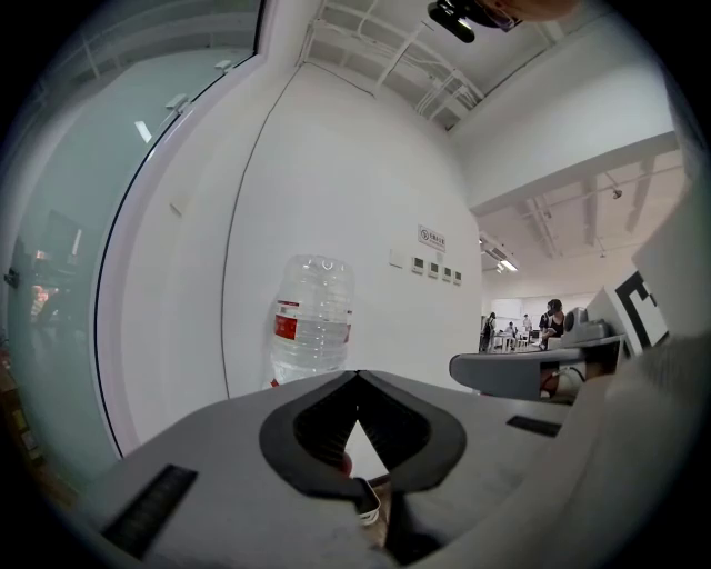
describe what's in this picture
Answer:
A fisheye view over a dark gripper shows large clear plastic water jugs against a white wall, a frosted glass panel on the left, and people in a bright room in the background on the right.
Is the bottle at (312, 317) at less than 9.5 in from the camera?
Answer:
nope
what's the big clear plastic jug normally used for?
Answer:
holding drinking water
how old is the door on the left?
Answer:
can't tell from the photo
